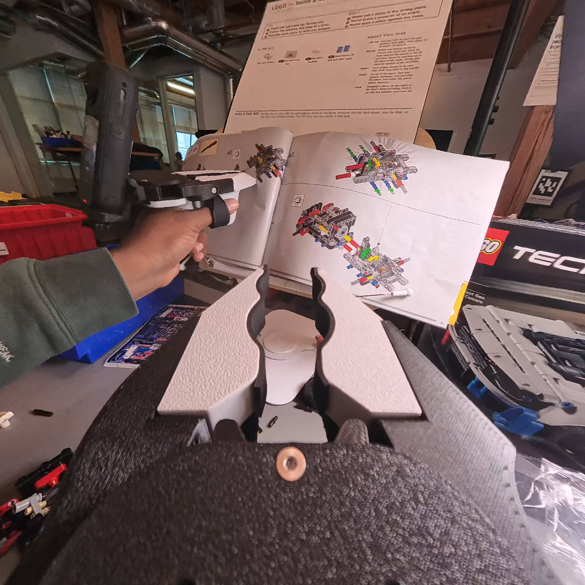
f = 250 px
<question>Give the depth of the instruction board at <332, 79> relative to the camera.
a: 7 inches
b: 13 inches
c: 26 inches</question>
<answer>b</answer>
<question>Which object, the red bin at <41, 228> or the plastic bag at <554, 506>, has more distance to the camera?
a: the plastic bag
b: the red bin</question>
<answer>b</answer>
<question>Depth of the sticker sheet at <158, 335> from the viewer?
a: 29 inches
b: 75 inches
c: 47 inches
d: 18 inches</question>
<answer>d</answer>
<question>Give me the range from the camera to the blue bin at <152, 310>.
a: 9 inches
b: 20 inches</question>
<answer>b</answer>
